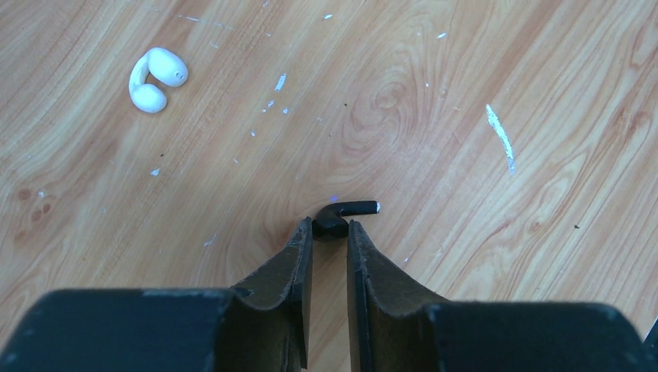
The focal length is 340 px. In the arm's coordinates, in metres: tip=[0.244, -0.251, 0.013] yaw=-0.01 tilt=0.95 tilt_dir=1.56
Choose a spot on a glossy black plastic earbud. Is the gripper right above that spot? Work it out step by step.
Glossy black plastic earbud: at (330, 225)
Spot straight below the gripper: (331, 228)
Error right in the picture ≈ 0.000 m
Error up in the picture ≈ 0.001 m
Picture right, in the arm's axes = (cos(yaw), sin(yaw)) = (cos(-0.01), sin(-0.01)) = (1.000, -0.010)
Picture up, in the arm's axes = (-sin(yaw), cos(yaw)) = (0.010, 1.000)
Move = error right × picture right + error up × picture up = 0.000 × (1.000, -0.010) + 0.001 × (0.010, 1.000) = (0.000, 0.001) m
Target = tip + move = (0.244, -0.251) + (0.000, 0.001) = (0.244, -0.250) m
Length of the move = √(0.000² + 0.001²) = 0.001 m
Lined up (within 0.02 m)? 0.001 < 0.02, so yes
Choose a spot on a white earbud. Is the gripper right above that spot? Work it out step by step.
White earbud: at (161, 62)
Spot straight below the gripper: (331, 228)
Error right in the picture ≈ -0.073 m
Error up in the picture ≈ 0.069 m
Picture right, in the arm's axes = (cos(yaw), sin(yaw)) = (cos(-0.01), sin(-0.01)) = (1.000, -0.010)
Picture up, in the arm's axes = (-sin(yaw), cos(yaw)) = (0.010, 1.000)
Move = error right × picture right + error up × picture up = -0.073 × (1.000, -0.010) + 0.069 × (0.010, 1.000) = (-0.072, 0.070) m
Target = tip + move = (0.244, -0.251) + (-0.072, 0.070) = (0.172, -0.181) m
Length of the move = √((-0.072)² + 0.070²) = 0.100 m
Lined up (within 0.02 m)? 0.100 ≥ 0.02, so no
